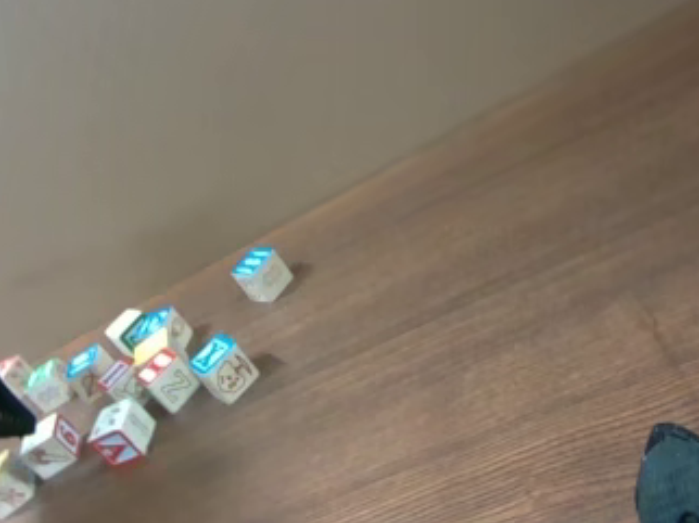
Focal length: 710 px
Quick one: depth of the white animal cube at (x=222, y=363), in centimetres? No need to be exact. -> 46 centimetres.
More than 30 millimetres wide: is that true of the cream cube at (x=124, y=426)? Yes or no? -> Yes.
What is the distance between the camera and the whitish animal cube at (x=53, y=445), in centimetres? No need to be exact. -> Depth: 51 centimetres.
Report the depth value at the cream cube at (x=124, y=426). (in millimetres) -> Its depth is about 467 millimetres.
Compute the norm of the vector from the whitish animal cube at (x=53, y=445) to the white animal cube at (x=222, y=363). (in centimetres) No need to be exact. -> About 16 centimetres, straight-line.
